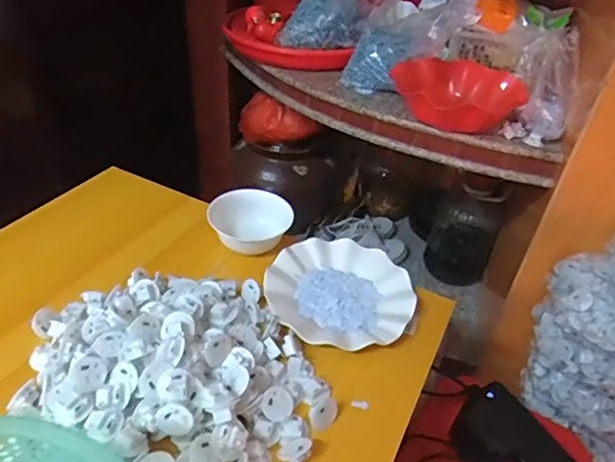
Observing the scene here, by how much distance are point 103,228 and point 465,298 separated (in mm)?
931

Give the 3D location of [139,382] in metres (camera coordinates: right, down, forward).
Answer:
(-0.157, 0.142, 0.463)

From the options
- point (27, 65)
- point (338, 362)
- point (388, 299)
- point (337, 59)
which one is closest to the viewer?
point (338, 362)

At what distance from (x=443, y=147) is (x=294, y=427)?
571 millimetres

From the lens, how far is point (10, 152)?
1336mm

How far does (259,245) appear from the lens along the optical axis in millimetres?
676

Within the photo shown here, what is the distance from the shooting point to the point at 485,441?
731 millimetres

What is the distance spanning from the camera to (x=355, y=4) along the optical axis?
1003 mm

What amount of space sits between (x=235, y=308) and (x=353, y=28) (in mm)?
724

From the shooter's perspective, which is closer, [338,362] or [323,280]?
[338,362]

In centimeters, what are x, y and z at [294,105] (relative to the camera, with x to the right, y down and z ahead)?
(-2.7, -26.2, 103.1)

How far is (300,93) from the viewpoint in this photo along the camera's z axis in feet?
3.260

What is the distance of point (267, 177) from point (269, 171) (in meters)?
0.017

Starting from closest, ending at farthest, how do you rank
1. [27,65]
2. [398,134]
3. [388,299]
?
[388,299], [398,134], [27,65]

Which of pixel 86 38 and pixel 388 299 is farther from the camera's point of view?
pixel 86 38

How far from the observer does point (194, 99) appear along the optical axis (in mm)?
1421

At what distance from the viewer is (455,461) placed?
70.5cm

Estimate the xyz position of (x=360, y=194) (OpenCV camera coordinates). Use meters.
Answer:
(0.159, -0.111, 1.492)

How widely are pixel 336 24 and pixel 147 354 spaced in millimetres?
771

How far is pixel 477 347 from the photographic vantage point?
1.138 m

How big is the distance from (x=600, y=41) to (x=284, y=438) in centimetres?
84.2

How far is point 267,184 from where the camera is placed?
1.288 m

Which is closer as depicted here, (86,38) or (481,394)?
(481,394)
